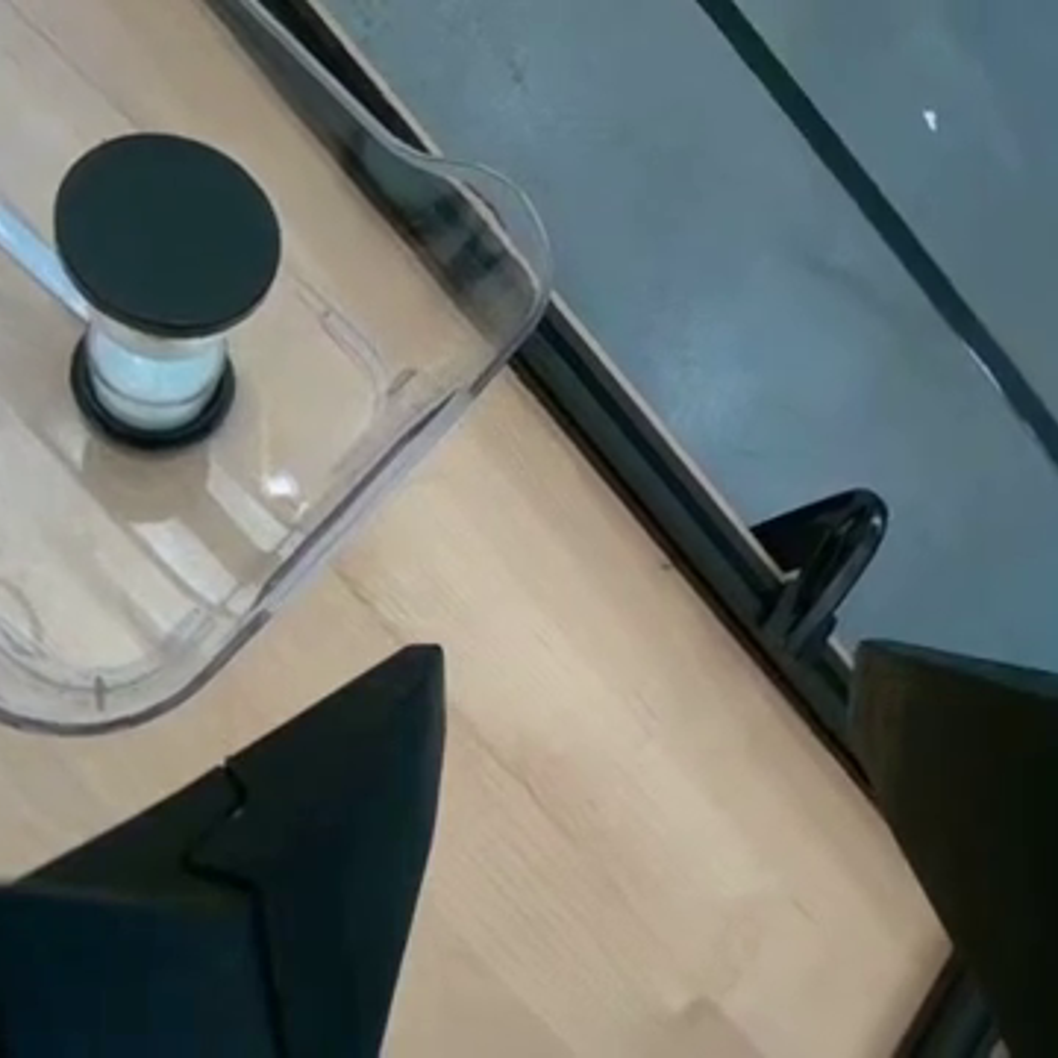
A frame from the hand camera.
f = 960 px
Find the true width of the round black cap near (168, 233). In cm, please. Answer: 4.5 centimetres
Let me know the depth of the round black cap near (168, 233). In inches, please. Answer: 8.2 inches
